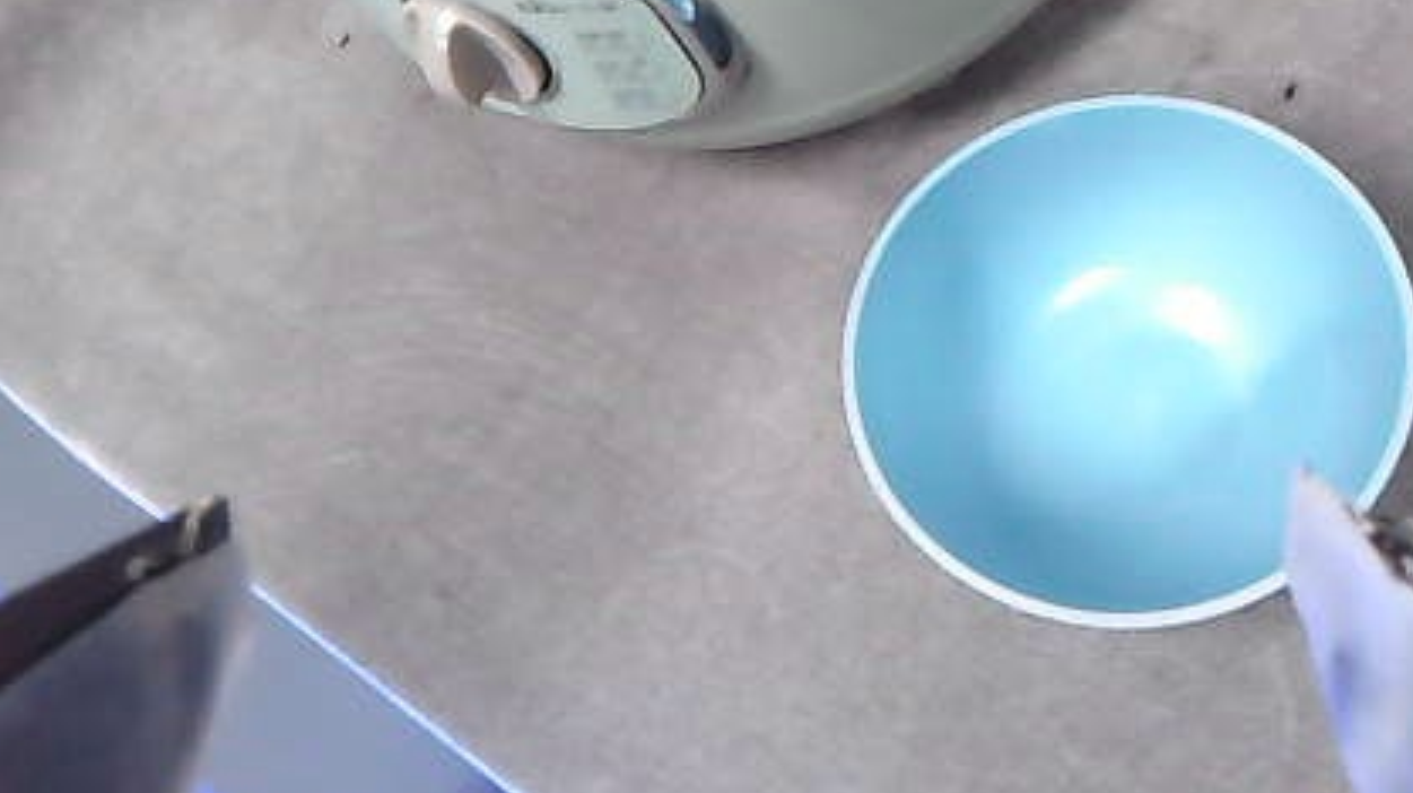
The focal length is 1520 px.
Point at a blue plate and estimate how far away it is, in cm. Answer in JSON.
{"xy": [1136, 310], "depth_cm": 37.6}
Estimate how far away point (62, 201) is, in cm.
51.9
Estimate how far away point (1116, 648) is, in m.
0.36
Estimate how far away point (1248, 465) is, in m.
0.35
